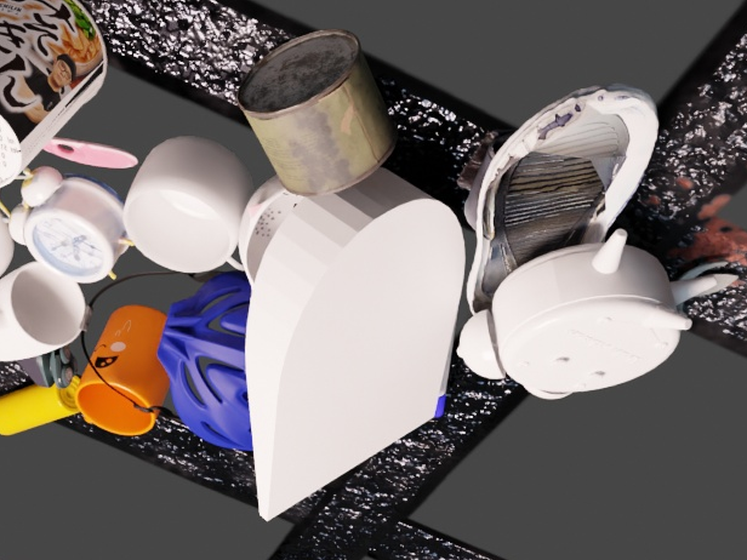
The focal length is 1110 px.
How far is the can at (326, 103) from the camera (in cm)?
76.0
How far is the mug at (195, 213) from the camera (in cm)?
87.7
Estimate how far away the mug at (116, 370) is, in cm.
105.0
